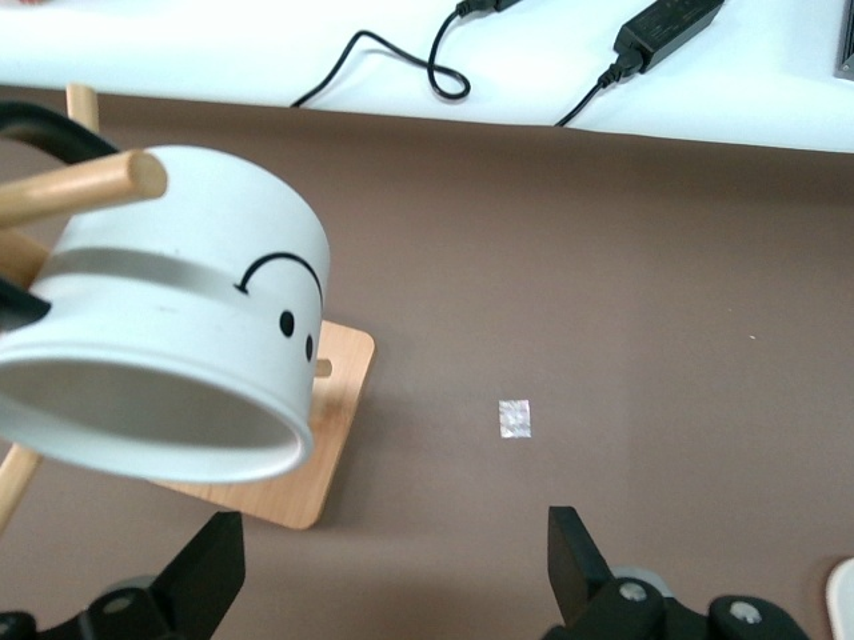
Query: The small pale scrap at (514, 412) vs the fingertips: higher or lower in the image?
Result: In the image, the small pale scrap at (514, 412) appears higher than the fingertips.
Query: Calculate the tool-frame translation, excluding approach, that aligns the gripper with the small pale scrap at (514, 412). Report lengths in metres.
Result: To line the gripper up with the small pale scrap at (514, 412) in its own frame, it should move 0.08 metres right and 0.03 metres down.
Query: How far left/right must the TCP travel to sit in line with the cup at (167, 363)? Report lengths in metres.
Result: Roughly 0.05 metres left for the cup at (167, 363).
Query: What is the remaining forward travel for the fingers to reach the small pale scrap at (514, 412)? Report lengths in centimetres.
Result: Around 25 centimetres to go.
